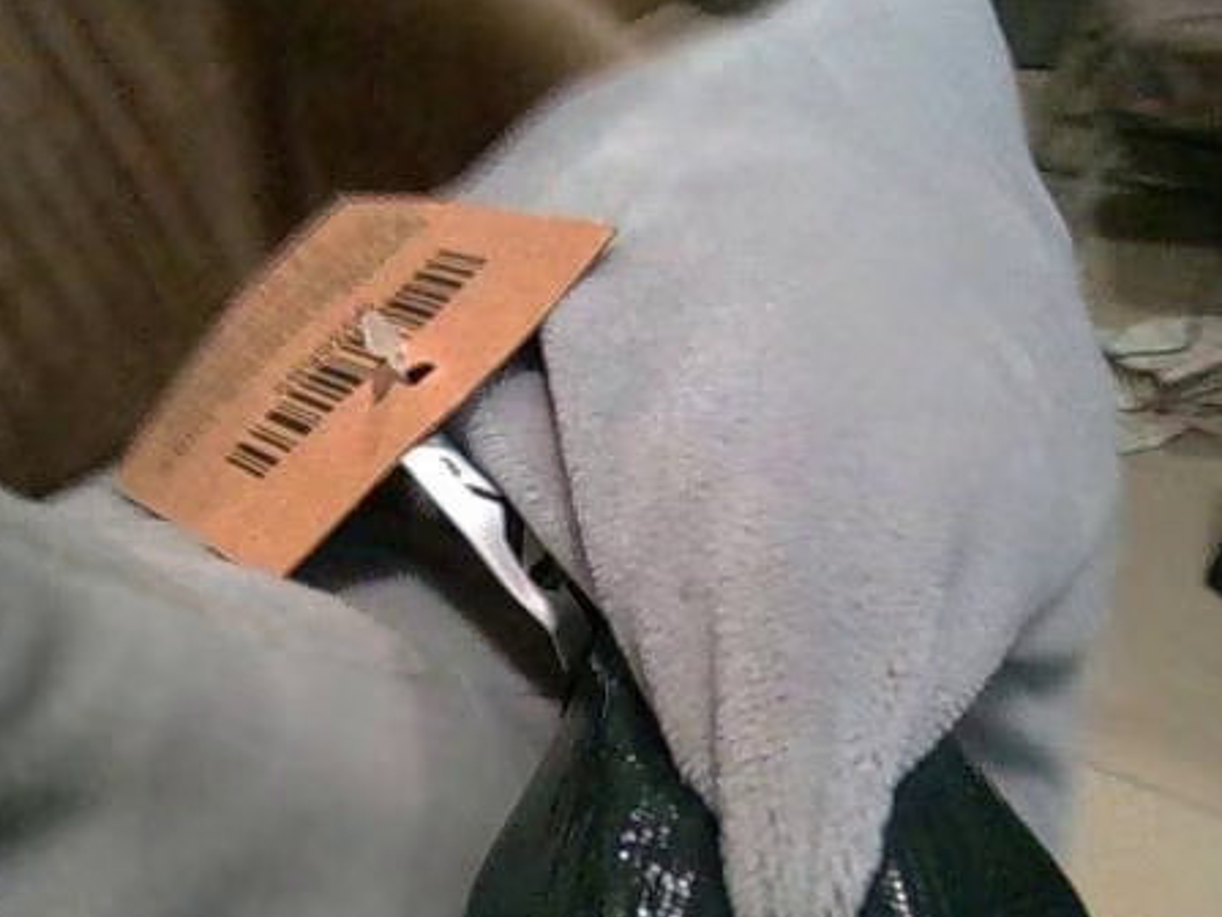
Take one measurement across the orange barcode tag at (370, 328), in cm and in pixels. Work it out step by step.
Real size ≈ 5.2 cm
Edges: (173, 523), (490, 211)
Apparent size = √((490 − 173)² + (523 − 211)²) = 445 px
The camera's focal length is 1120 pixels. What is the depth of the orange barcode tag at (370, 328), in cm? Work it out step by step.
Depth = focal length × real size ÷ apparent size = 1120 × 5.2 ÷ 445 = 13.1 cm
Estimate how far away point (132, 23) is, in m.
0.68
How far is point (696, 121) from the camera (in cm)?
13.4
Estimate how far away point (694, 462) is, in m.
0.08
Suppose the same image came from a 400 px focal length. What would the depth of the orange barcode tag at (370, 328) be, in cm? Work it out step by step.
Depth = focal length × real size ÷ apparent size = 400 × 5.2 ÷ 445 = 4.7 cm
